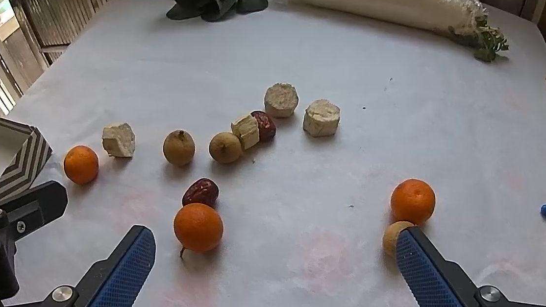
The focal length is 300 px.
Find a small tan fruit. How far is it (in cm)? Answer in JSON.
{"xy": [179, 145], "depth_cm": 22.7}
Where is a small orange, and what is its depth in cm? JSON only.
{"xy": [413, 199], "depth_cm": 17.9}
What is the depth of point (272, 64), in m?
0.321
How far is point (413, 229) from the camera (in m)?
0.104
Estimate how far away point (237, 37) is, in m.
0.365
